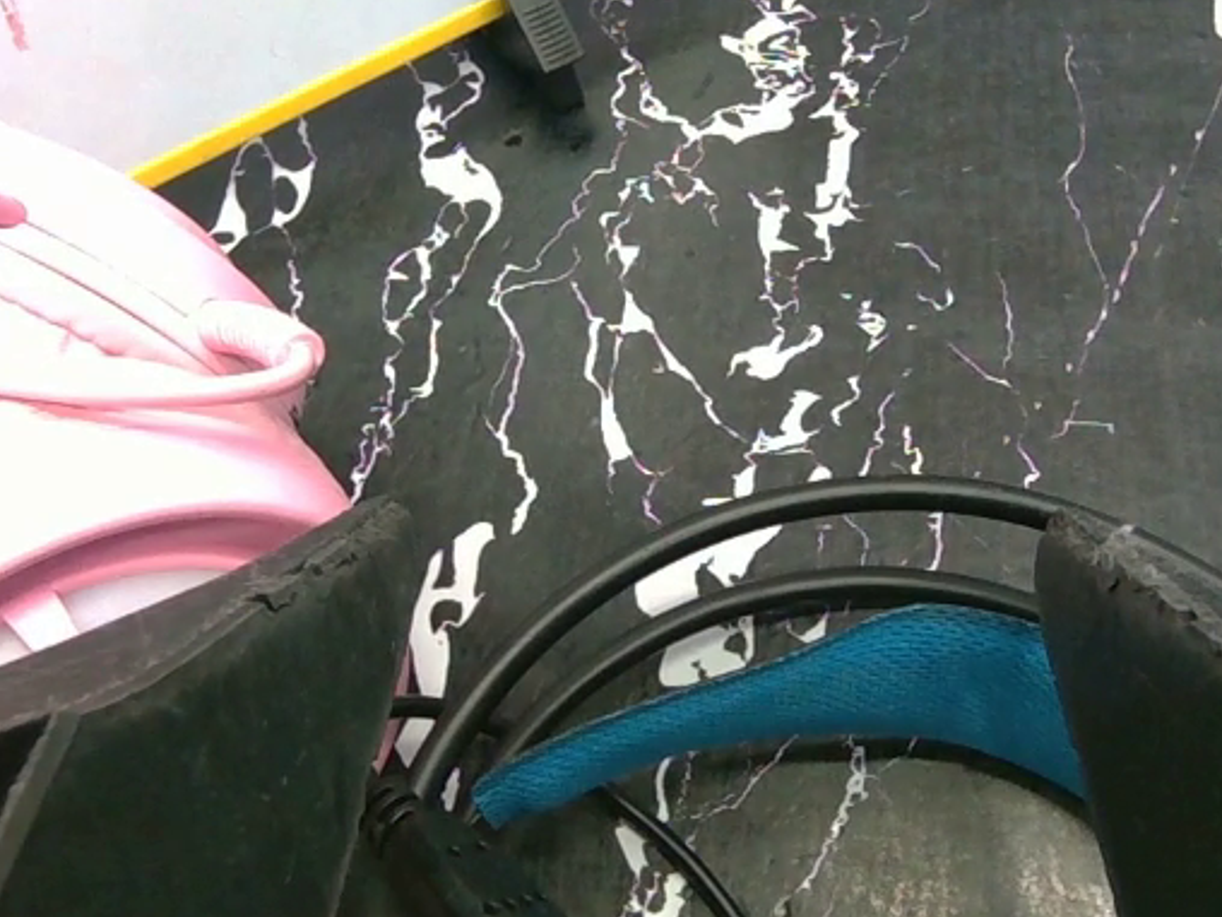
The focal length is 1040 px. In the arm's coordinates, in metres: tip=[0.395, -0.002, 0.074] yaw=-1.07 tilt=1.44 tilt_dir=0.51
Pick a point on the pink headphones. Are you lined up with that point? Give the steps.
Pink headphones: pixel (56, 371)
Where the gripper would land if lowered straight down: (748, 672)
Error right in the image ≈ -0.089 m
Error up in the image ≈ 0.012 m
Image right, in the arm's axes = (cos(yaw), sin(yaw)) = (cos(-1.07), sin(-1.07)) = (0.480, -0.877)
Image up, in the arm's axes = (-sin(yaw), cos(yaw)) = (0.877, 0.480)
Move = error right · image right + error up · image up = -0.089 · (0.480, -0.877) + 0.012 · (0.877, 0.480) = (-0.032, 0.084) m
New position = tip + move = (0.395, -0.002) + (-0.032, 0.084) = (0.363, 0.082) m
Distance to move = √((-0.032)² + 0.084²) = 0.090 m
Lined up (within 0.02 m)? 0.090 ≥ 0.02, so no
